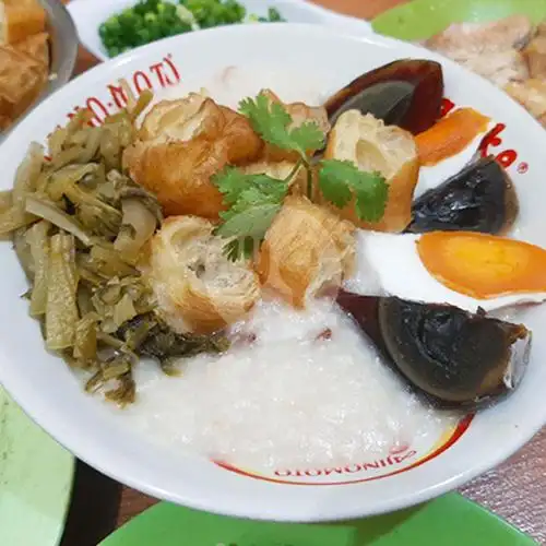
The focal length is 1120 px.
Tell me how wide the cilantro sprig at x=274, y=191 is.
0.045 metres.
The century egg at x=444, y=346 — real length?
0.056 metres.
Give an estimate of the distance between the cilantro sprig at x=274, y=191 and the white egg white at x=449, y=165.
0.065 metres.
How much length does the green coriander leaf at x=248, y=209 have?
0.026 metres.
